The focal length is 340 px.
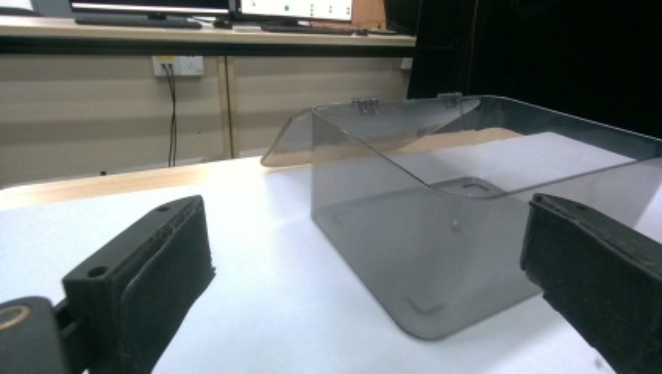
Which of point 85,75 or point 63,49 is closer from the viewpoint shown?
point 63,49

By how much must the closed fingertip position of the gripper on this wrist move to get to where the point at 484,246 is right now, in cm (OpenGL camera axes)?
(7.0, -2.4, -6.3)

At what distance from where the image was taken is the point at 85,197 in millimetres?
353

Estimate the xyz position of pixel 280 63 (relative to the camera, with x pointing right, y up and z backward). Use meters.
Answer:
(-0.219, 0.530, -1.440)

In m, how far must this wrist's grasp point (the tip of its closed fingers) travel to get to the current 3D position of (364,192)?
0.102

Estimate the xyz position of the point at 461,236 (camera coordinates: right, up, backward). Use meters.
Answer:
(0.064, -0.024, -0.166)

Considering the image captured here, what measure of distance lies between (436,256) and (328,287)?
0.089 m

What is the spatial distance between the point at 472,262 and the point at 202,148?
1414mm

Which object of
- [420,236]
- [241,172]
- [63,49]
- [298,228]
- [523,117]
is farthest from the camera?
[63,49]

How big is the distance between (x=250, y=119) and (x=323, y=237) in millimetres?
1307

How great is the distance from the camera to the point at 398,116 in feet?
1.067

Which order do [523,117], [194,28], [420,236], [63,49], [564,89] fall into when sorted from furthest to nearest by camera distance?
[194,28] > [564,89] > [63,49] > [523,117] > [420,236]

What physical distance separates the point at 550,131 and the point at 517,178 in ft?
0.195

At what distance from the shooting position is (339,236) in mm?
260

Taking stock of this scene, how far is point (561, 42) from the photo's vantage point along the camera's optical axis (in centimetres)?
122.2

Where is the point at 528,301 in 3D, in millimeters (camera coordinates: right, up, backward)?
(137, -79, -234)

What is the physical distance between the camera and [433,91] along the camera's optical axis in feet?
4.811

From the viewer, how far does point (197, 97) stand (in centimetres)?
132.2

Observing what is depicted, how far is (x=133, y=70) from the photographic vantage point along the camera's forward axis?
117.2 cm

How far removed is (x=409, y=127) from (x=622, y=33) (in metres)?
1.207

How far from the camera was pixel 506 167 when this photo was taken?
1.217 feet

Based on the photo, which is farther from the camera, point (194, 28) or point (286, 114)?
point (286, 114)

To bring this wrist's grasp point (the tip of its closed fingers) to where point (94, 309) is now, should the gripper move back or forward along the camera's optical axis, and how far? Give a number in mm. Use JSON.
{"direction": "back", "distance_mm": 56}

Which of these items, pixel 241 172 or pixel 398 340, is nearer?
pixel 398 340

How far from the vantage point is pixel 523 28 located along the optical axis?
131.4 centimetres

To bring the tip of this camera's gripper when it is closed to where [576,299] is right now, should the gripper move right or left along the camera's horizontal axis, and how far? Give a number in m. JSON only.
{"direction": "right", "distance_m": 0.048}

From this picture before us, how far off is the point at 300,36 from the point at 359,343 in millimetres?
1436
